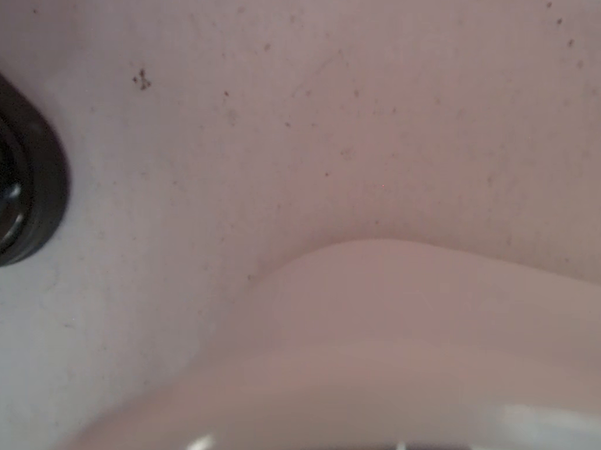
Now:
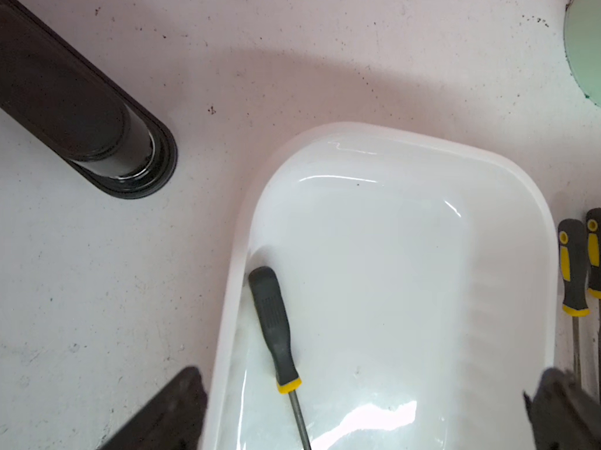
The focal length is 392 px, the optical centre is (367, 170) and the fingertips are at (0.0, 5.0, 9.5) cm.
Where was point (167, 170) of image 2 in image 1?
[33, 223]
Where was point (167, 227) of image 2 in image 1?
[56, 321]
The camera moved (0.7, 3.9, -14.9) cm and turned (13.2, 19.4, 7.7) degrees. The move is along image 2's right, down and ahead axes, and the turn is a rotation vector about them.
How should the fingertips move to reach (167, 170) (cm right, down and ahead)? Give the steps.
Same point in image 1: (33, 223)
Lens distortion: small
Without the rotation = (33, 223) rotated by (-13.2, -19.4, -7.7) degrees = (-346, 468)
Parallax in x = -346 - 167 = -513 px
Pixels from centre = -346 - 367 = -713 px
Depth = (focal length * move right - pixels from centre * move ahead) / parallax = (392 * 0.7 - (-713) * (-14.9)) / (-513) = (274.4 - 10623.7) / (-513) = -10349.3 / (-513) = 20.2 cm
Right of the camera = (x - centre x) * depth / focal length = (167 - 367) * 20.2 / 392 = -10.3 cm
Down from the camera = (y - centre y) * depth / focal length = (170 - 170) * 20.2 / 392 = 0.0 cm
Offset = (right, down, depth) - fingertips = (-10.3, 0.0, 20.2) - (0.0, 5.0, 9.5) = (-10.3, -5.0, 10.7) cm
Would closing now pinch that exact spot? no
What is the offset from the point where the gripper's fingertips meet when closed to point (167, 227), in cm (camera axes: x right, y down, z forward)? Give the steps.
Same point in image 1: (56, 321)
Lens distortion: small
Without the rotation = (56, 321) rotated by (-13.2, -19.4, -7.7) degrees = (-316, 647)
Parallax in x = -316 - 167 = -483 px
Pixels from centre = -316 - 367 = -683 px
Depth = (focal length * move right - pixels from centre * move ahead) / parallax = (392 * 0.7 - (-683) * (-14.9)) / (-483) = (274.4 - 10176.7) / (-483) = -9902.3 / (-483) = 20.5 cm
Right of the camera = (x - centre x) * depth / focal length = (167 - 367) * 20.5 / 392 = -10.5 cm
Down from the camera = (y - centre y) * depth / focal length = (227 - 170) * 20.5 / 392 = 3.0 cm
Offset = (right, down, depth) - fingertips = (-10.5, 3.0, 20.5) - (0.0, 5.0, 9.5) = (-10.5, -2.0, 11.0) cm
Would closing now pinch that exact spot? no
